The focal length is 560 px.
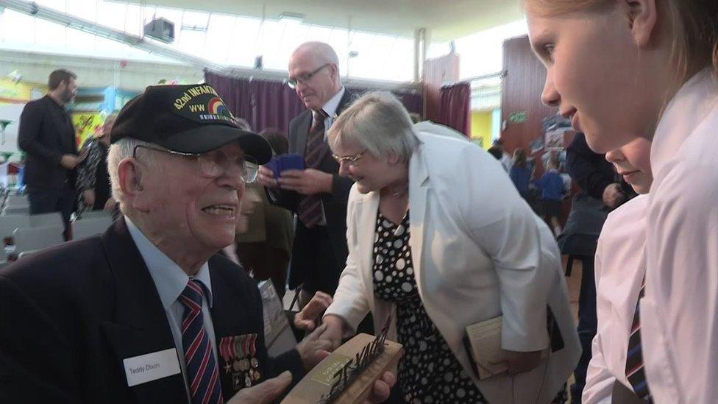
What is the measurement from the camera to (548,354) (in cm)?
198

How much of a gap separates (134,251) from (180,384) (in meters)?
0.29

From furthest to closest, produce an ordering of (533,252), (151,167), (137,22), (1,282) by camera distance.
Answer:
(137,22) > (533,252) > (151,167) > (1,282)

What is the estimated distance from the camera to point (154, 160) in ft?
3.96

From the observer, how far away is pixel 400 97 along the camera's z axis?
11031 mm

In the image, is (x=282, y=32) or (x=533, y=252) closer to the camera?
(x=533, y=252)

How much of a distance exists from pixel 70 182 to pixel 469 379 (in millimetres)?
4239

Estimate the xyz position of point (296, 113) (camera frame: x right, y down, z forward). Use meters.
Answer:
(-1.10, -1.57, 9.95)

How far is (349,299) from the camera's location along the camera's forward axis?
2.06m

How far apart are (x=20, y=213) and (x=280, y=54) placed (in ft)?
17.7

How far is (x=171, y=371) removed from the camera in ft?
3.63

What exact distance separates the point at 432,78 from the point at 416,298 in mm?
9527

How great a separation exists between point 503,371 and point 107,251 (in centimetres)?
135

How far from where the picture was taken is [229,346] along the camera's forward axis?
133 cm

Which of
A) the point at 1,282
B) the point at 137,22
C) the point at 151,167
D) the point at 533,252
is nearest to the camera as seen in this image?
the point at 1,282

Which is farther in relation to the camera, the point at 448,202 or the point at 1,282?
the point at 448,202

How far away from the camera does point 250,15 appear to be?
30.1ft

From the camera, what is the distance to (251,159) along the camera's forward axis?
4.63 ft

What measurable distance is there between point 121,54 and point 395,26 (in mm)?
4777

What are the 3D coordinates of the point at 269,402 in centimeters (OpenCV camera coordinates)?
(-19, 43, 120)

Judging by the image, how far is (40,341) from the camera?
975 mm

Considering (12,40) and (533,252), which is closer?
(533,252)

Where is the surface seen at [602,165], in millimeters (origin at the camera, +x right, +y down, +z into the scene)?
(1163, -175, 2670)
